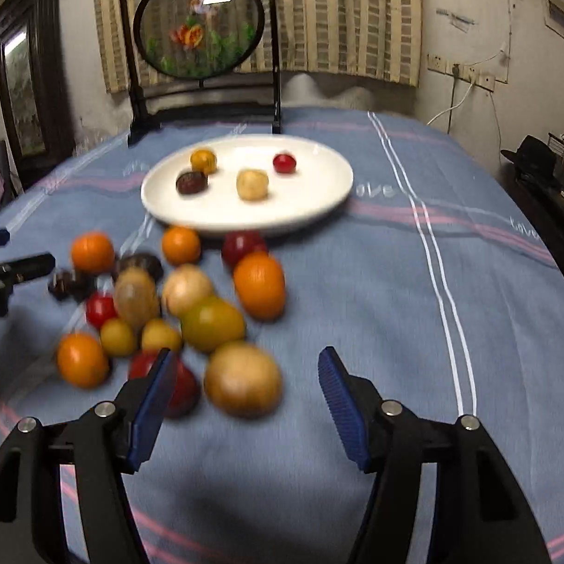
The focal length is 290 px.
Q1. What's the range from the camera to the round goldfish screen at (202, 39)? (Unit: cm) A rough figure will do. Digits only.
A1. 45

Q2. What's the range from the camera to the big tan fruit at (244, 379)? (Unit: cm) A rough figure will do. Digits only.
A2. 14

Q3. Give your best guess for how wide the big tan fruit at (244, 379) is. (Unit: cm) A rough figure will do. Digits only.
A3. 4

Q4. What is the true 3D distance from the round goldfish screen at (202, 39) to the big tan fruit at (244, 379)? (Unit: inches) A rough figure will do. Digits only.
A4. 26

